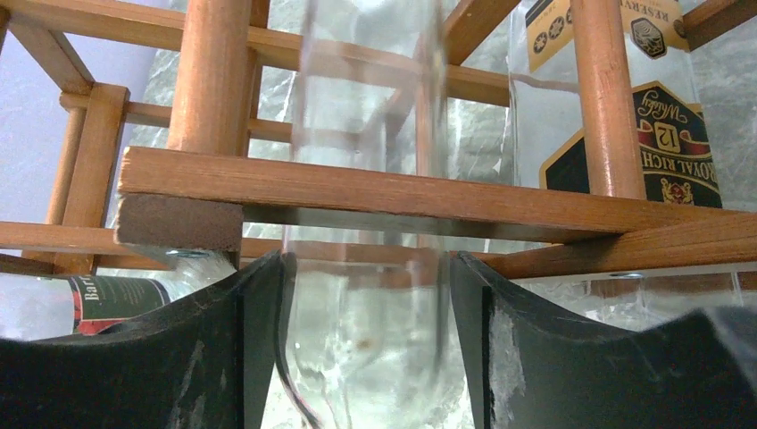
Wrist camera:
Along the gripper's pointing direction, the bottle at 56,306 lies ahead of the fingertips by 5.0 centimetres.
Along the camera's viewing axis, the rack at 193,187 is 6.7 centimetres out.
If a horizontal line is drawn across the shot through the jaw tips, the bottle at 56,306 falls below it.
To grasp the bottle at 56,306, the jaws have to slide left.
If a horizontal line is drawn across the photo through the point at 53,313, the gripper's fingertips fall above it.
